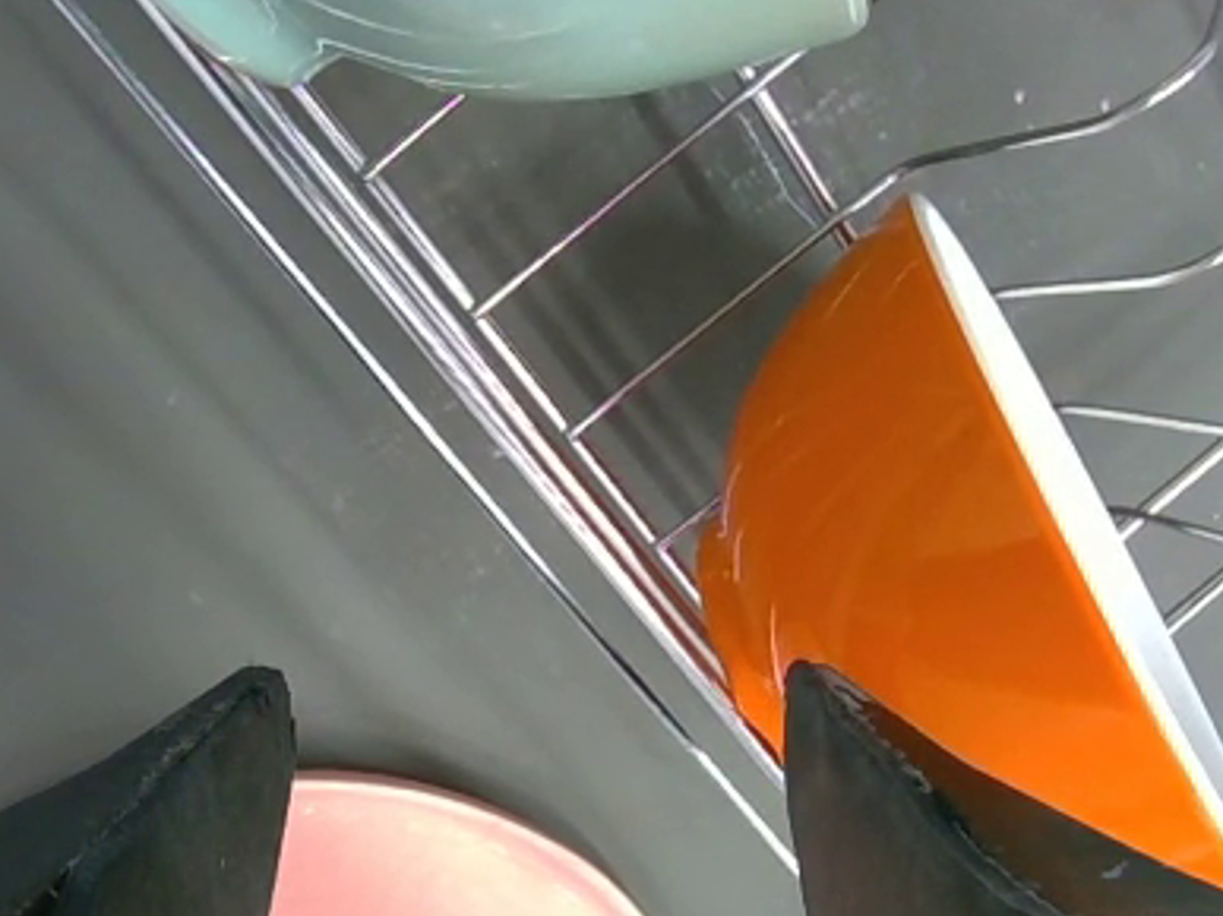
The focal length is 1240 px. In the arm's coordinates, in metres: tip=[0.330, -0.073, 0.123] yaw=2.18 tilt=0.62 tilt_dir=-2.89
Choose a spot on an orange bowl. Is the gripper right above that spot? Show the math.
Orange bowl: at (911, 535)
Where the gripper would land: (413, 491)
Error right in the image ≈ 0.044 m
Error up in the image ≈ 0.019 m (measured in the arm's xy plane; from this camera angle, the point appears below the landing spot)
Image right, in the arm's axes = (cos(yaw), sin(yaw)) = (cos(2.18), sin(2.18)) = (-0.572, 0.820)
Image up, in the arm's axes = (-sin(yaw), cos(yaw)) = (-0.820, -0.572)
Move = error right × image right + error up × image up = 0.044 × (-0.572, 0.820) + 0.019 × (-0.820, -0.572) = (-0.041, 0.025) m
Target = tip + move = (0.330, -0.073) + (-0.041, 0.025) = (0.289, -0.048) m
Length of the move = √((-0.041)² + 0.025²) = 0.048 m
Lined up (within 0.02 m)? 0.048 ≥ 0.02, so no
